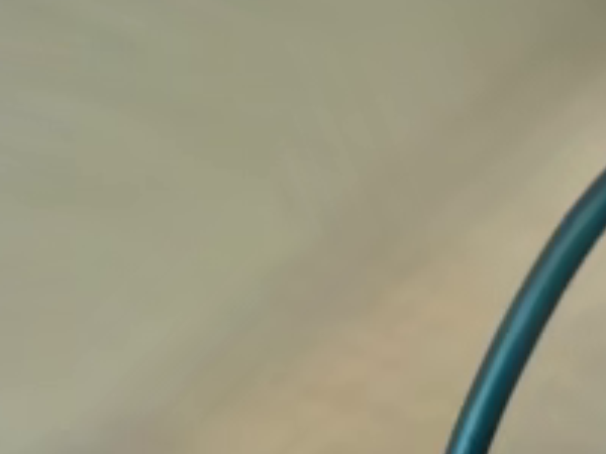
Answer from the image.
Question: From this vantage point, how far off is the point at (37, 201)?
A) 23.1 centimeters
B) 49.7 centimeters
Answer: A

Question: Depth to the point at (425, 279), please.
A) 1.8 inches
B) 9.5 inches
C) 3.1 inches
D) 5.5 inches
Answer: B

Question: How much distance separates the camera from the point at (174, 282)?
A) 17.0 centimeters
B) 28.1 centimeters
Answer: B

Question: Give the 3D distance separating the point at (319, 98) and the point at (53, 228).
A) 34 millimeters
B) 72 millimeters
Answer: B

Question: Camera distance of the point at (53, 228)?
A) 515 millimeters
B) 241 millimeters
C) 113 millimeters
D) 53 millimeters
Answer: B

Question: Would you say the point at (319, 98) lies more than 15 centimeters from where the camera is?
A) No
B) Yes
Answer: B

